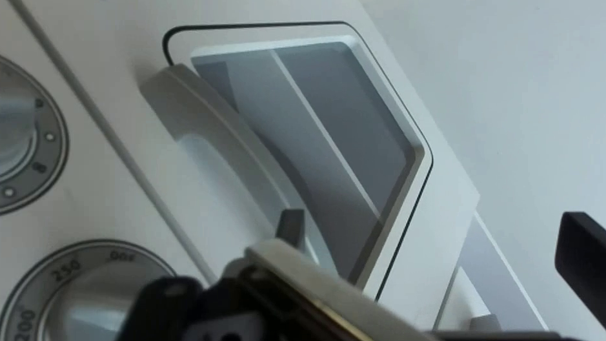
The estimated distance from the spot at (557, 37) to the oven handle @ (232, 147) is 0.352 m.
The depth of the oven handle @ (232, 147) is 0.190 m.
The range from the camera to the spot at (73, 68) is 0.181 m.
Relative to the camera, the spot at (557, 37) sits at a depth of 0.405 m.
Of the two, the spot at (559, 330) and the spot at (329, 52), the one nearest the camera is the spot at (329, 52).
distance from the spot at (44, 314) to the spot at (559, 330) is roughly 0.530 m
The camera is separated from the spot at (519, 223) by 0.485 m.
